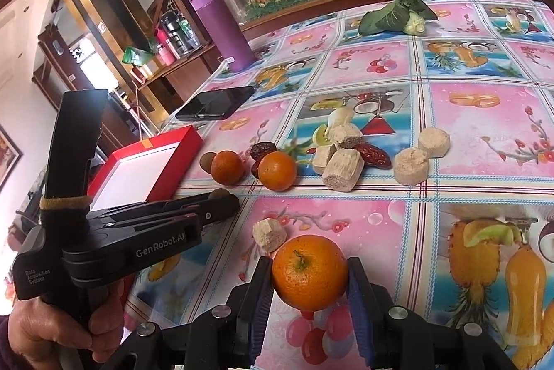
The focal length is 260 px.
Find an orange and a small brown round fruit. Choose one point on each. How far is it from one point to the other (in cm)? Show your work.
Orange: at (309, 266), depth: about 10.1 cm
Small brown round fruit: at (205, 161), depth: about 24.9 cm
Offset in the image plane: about 12.4 cm
Depth offset = 24.9 - 10.1 = 14.8 cm
Total distance = sqrt(offset in the image plane^2 + depth offset^2) = sqrt(12.4^2 + 14.8^2) = 19.3 cm
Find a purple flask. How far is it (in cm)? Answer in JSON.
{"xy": [212, 11], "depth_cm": 38.1}
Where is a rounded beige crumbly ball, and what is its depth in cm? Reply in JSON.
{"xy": [434, 140], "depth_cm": 16.3}
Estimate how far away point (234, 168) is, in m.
0.22
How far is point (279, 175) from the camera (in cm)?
19.2
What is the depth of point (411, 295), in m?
0.12
